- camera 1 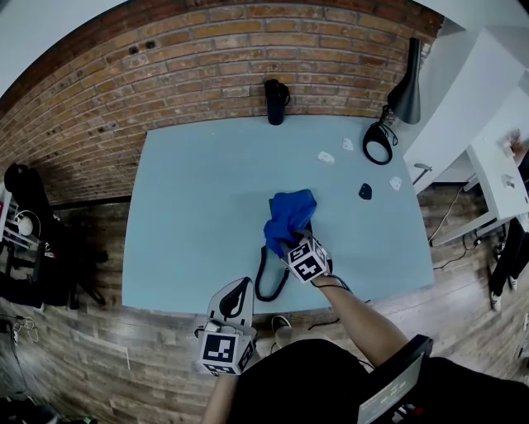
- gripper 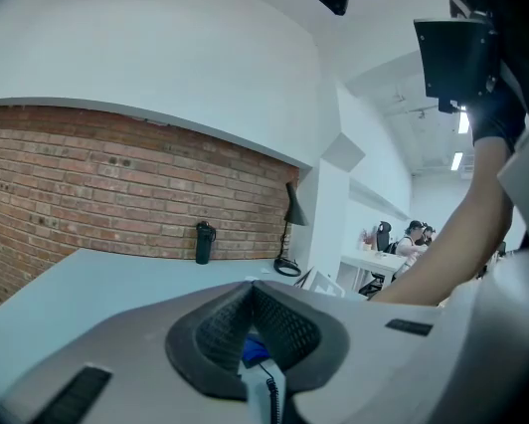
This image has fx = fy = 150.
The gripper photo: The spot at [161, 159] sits 607 mm from the camera.
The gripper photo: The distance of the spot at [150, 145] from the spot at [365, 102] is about 1915 mm.
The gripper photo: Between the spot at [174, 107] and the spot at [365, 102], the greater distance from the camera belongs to the spot at [365, 102].
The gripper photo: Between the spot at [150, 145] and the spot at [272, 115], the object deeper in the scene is the spot at [272, 115].
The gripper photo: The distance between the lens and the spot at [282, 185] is 1036 mm.
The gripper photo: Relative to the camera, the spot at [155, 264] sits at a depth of 563 mm.
